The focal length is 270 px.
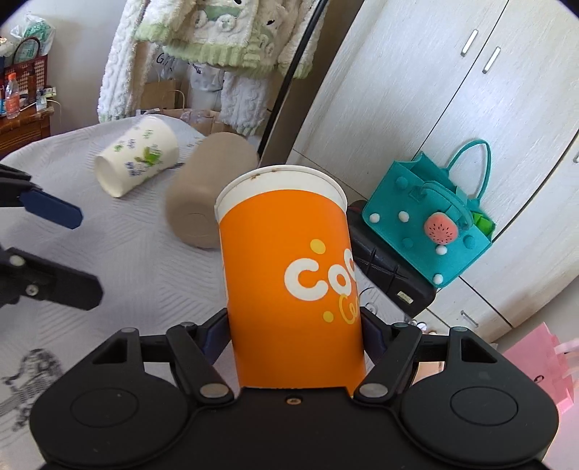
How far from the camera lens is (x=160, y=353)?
8.0cm

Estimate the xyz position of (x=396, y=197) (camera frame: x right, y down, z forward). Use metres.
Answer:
(0.241, -0.125, 0.578)

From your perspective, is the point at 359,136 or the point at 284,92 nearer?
the point at 284,92

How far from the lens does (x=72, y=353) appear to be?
136mm

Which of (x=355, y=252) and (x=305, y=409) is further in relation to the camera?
(x=355, y=252)

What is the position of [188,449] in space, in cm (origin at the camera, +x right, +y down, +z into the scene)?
(-2.0, 3.7, 3.8)

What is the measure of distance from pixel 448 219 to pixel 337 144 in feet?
1.410

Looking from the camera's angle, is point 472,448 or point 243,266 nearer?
point 472,448

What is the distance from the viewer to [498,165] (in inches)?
21.39

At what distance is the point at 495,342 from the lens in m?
0.765

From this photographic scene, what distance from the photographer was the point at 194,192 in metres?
0.198

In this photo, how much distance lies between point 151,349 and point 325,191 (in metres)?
0.111

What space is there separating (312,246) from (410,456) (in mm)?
93

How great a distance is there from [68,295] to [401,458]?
0.134m

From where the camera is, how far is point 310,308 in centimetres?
10.7

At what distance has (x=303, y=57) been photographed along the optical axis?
2.089 feet

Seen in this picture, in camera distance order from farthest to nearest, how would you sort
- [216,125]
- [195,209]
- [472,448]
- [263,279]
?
[216,125], [195,209], [263,279], [472,448]

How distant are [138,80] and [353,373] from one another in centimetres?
97.3

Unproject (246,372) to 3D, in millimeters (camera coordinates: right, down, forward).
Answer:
(-20, 52, 107)

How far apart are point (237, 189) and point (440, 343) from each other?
117 mm

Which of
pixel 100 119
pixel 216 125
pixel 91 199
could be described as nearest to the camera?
pixel 91 199

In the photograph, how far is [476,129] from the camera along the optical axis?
0.534 metres

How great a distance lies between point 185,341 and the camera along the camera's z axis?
81mm
